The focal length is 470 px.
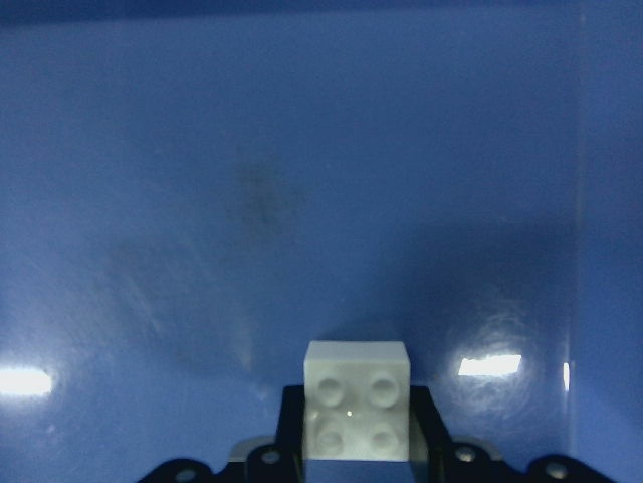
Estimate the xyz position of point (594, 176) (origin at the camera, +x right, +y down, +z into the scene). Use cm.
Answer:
(8.9, -2.2, 15.8)

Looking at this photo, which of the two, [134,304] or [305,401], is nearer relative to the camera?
[305,401]

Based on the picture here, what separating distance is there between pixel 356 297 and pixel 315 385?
0.036 m

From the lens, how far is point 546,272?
165 millimetres

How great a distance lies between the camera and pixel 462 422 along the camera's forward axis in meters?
0.174

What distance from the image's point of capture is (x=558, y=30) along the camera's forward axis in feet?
0.499

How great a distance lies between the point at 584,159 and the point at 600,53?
0.111 feet

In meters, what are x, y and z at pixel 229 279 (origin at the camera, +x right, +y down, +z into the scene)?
(-0.036, 0.014, 0.168)

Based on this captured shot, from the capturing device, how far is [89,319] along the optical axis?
0.171 m

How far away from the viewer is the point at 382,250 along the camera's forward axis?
165 mm

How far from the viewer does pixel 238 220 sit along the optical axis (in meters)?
0.164

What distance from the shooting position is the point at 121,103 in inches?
6.15

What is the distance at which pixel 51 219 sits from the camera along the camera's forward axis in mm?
165

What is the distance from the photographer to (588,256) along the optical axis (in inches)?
6.41

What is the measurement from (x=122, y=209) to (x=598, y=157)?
164 mm

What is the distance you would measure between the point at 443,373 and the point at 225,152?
110mm

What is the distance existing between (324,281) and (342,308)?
12 millimetres

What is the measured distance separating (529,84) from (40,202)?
0.171 meters

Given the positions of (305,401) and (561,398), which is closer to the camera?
(305,401)

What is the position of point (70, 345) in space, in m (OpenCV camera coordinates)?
(-0.095, 0.039, 0.173)
